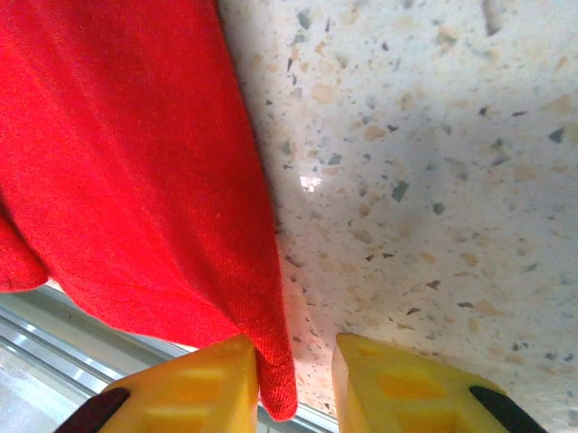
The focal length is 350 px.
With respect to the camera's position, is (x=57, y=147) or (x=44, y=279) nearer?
(x=57, y=147)

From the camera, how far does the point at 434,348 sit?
0.08 m

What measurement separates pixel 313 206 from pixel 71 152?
71 mm

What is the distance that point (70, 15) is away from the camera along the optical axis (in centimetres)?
6.7

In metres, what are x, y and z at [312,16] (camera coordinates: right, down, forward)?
(0.004, -0.033, 0.057)

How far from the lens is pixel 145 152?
7.5cm

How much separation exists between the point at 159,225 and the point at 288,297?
0.121ft

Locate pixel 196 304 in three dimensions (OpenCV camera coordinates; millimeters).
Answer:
(-29, 26, 107)

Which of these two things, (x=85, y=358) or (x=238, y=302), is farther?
(x=85, y=358)

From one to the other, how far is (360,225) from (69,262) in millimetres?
106

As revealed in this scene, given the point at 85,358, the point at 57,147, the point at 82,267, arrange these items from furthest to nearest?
the point at 85,358 > the point at 82,267 > the point at 57,147

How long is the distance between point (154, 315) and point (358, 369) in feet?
0.25

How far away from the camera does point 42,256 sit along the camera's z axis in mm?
131

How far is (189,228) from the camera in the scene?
0.08 meters

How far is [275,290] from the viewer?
85mm

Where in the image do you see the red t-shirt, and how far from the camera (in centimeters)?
[118, 180], 9.1 centimeters

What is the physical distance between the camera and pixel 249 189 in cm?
7.6

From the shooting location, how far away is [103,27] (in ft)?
0.22
